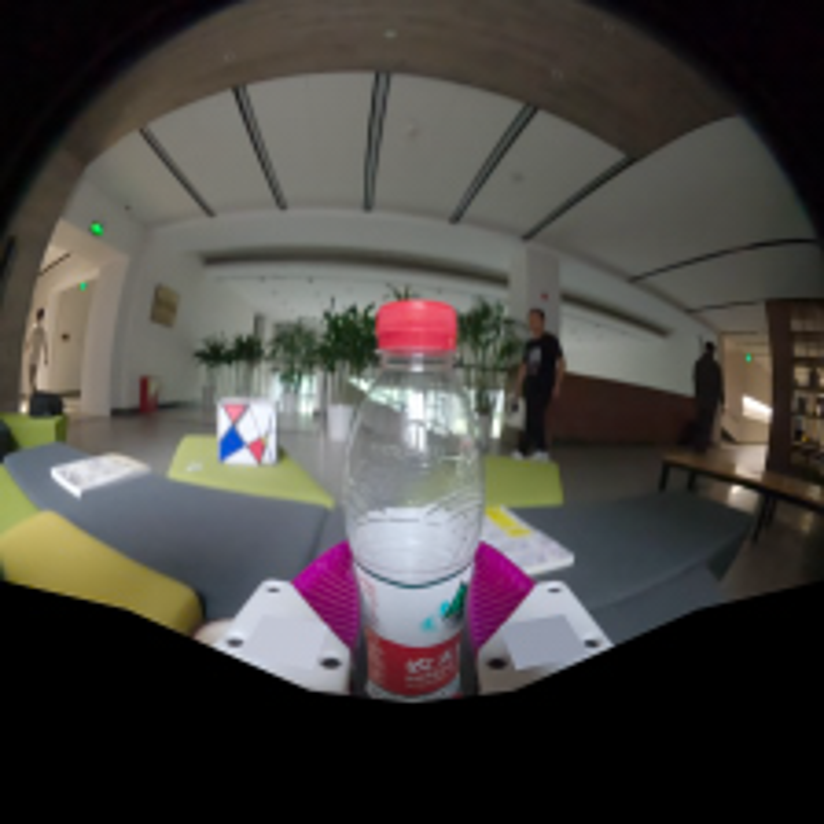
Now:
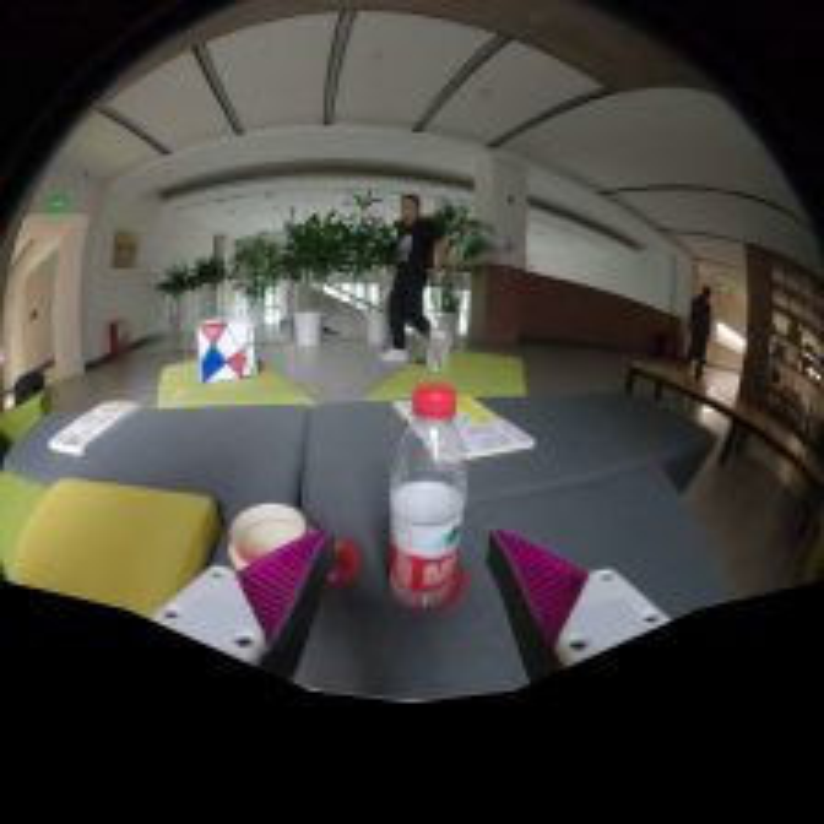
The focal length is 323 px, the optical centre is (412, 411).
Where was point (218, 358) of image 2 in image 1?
[238, 439]
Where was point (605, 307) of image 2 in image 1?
[637, 401]
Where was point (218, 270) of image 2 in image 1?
[255, 350]
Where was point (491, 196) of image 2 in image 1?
[525, 293]
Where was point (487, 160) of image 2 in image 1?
[521, 253]
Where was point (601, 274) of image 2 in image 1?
[632, 367]
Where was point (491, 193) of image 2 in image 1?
[525, 289]
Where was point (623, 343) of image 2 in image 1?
[655, 437]
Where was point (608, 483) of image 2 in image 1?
[652, 596]
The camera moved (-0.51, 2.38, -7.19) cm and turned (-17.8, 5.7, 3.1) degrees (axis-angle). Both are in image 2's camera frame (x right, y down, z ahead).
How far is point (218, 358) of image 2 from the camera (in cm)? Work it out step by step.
Match in image 1: (238, 439)
Lens distortion: too large to triangulate
Depth: about 96.7 cm
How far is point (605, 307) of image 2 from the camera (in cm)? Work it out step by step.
Match in image 1: (637, 401)
Lens distortion: too large to triangulate
Depth: about 507.0 cm
